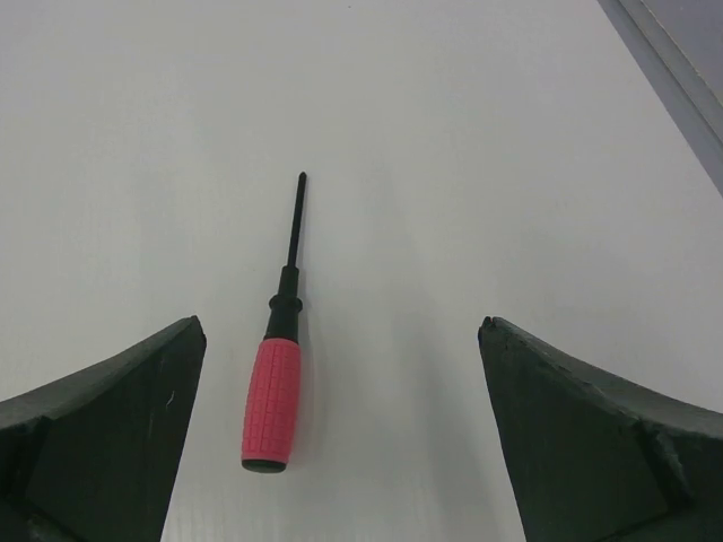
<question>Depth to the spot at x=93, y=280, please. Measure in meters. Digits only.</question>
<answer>0.249</answer>
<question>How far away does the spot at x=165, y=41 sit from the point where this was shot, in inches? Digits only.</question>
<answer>13.0</answer>
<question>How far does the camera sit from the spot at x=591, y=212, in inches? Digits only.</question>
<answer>10.5</answer>
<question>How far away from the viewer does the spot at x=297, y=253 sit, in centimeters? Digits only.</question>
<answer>25.6</answer>
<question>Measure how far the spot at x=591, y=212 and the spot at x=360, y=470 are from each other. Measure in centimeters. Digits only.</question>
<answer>18.0</answer>
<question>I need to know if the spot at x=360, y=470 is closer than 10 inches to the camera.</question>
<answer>Yes</answer>
